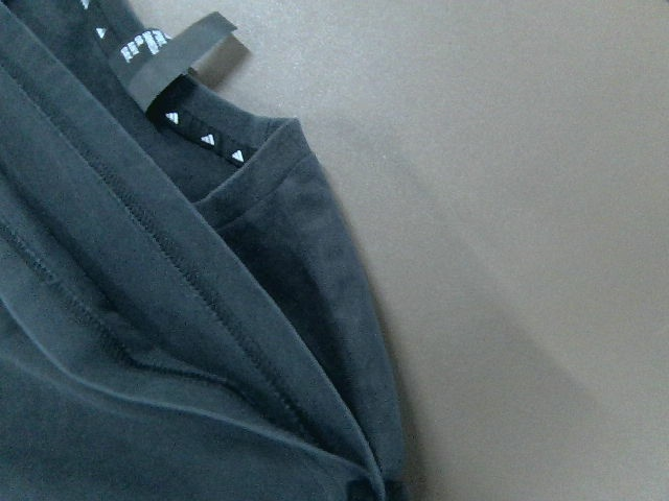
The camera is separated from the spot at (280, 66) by 21.9cm.
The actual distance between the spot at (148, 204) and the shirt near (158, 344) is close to 6.1cm.
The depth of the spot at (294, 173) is 20.8cm.
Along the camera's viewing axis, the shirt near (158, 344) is 20.8cm out.
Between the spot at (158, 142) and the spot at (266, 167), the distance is 5.5cm.
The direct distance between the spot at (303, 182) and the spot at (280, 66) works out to 5.6cm.
